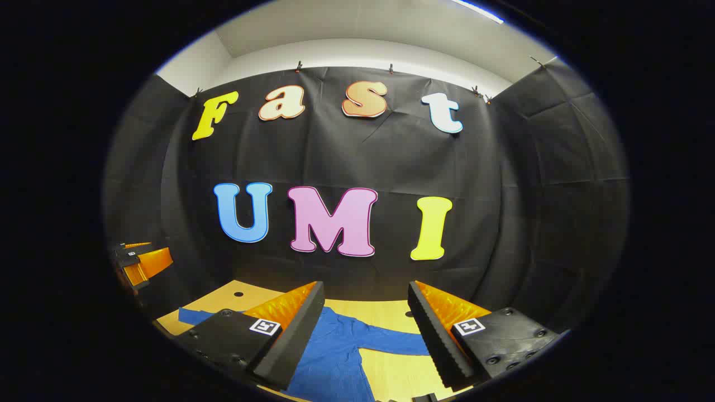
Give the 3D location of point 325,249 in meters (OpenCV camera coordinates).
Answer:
(-0.135, 0.206, 0.703)

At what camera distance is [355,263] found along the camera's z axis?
2.355ft

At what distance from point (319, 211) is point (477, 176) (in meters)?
0.705

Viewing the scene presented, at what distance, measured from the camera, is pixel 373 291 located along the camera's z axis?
29.68 inches

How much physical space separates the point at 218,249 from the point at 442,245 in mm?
1116

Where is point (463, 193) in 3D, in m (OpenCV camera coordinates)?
(0.447, -0.058, 0.672)

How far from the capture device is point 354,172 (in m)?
0.666

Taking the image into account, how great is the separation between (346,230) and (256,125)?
67.8 cm

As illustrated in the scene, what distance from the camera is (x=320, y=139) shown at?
0.654 m

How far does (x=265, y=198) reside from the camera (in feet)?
2.244

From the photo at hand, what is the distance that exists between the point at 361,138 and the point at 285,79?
0.582m

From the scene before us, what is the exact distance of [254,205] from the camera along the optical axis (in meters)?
0.686

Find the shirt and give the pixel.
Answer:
(335, 357)

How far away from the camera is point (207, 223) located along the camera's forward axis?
2.250ft

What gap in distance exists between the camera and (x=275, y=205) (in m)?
0.691
